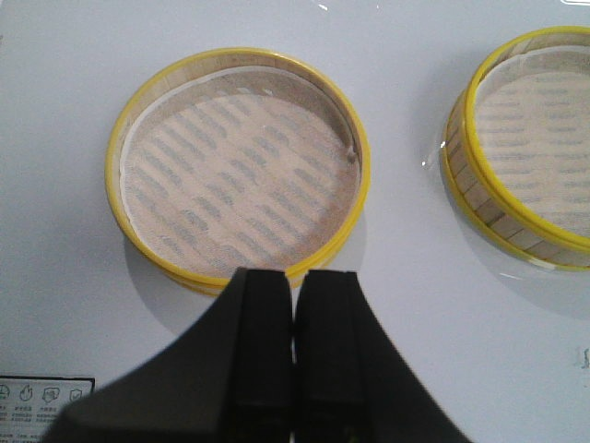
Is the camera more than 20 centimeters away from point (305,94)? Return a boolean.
True
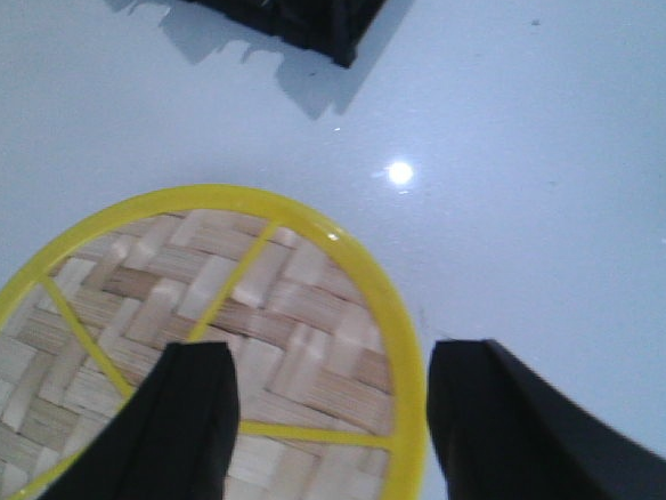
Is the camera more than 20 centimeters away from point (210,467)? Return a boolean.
False
